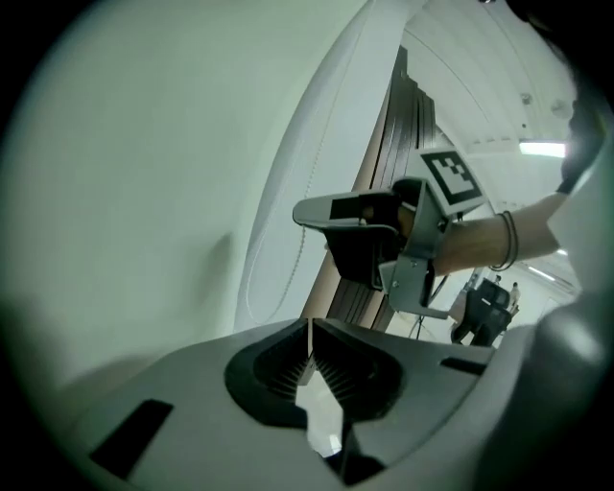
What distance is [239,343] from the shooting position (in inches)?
2.53

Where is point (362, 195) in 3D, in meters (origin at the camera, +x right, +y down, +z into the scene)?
(0.053, -0.051, 0.134)

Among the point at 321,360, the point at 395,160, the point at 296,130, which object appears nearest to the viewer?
the point at 321,360

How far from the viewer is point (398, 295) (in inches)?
4.75

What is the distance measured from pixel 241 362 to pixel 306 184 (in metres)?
0.363

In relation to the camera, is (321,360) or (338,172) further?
(338,172)

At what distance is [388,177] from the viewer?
20.62 inches

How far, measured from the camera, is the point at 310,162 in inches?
13.04

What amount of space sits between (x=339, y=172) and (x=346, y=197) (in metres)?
0.269

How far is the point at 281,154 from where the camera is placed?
30.8 cm

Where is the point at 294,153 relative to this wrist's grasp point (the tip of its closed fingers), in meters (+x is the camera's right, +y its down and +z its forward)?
(-0.042, -0.279, 0.205)

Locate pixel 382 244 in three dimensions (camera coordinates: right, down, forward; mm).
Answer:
(75, -3, 138)

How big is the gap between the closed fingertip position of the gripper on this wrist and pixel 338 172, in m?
0.361

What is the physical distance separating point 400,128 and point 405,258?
0.722 m

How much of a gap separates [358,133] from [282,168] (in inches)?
9.66

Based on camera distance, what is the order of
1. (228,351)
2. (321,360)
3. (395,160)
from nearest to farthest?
1. (228,351)
2. (321,360)
3. (395,160)

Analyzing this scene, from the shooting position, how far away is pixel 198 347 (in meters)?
0.055

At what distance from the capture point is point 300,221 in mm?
158

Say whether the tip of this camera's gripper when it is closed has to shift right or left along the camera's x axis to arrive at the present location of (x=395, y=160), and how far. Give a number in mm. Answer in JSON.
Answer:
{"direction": "right", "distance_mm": 368}

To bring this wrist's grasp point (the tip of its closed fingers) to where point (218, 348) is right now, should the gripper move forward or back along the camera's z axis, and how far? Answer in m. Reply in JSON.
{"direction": "back", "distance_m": 0.052}

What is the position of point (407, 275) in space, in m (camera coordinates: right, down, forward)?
(0.092, 0.027, 0.118)

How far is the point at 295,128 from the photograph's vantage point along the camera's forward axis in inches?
11.58

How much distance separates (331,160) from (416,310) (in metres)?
0.369

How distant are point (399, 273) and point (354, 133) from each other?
407 mm

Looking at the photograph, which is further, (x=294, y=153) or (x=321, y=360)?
(x=294, y=153)

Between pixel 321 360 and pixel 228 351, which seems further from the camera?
pixel 321 360

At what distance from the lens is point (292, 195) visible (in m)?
0.346
